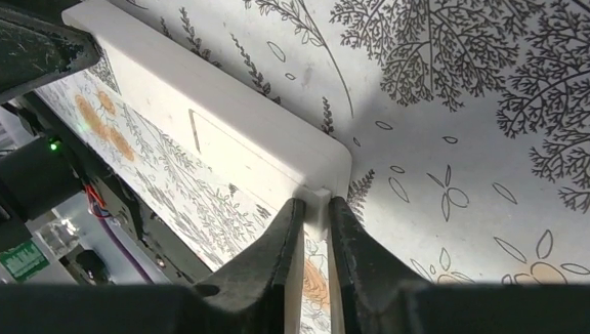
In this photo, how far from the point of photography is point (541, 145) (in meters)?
0.098

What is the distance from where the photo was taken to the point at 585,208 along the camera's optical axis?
0.324 feet

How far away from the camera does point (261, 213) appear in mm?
223

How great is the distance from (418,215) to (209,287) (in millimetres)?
85

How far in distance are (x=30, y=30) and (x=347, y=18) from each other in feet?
0.434

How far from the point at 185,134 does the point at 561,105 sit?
132 millimetres

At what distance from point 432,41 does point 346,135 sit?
0.160ft

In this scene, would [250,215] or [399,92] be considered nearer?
[399,92]

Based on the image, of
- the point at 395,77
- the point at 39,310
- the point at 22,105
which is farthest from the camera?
the point at 22,105

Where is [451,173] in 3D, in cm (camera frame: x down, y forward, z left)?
(0.2, 12.2, -4.4)

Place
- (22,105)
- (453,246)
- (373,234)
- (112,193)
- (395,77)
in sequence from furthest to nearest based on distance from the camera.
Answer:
(22,105)
(112,193)
(373,234)
(453,246)
(395,77)

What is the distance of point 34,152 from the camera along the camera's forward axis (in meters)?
0.403

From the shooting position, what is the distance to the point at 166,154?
0.895ft

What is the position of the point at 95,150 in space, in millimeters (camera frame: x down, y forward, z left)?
(-15, 390, 171)

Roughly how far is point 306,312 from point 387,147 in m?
0.154

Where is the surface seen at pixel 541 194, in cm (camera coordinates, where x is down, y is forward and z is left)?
(0.7, 10.5, -6.0)

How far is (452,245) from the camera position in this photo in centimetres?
13.8

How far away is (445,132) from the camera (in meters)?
0.115

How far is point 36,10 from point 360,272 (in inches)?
8.16

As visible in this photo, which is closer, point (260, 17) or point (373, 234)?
point (260, 17)

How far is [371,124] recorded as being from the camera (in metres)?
0.133

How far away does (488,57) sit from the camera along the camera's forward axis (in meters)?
0.095

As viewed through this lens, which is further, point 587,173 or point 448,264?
point 448,264
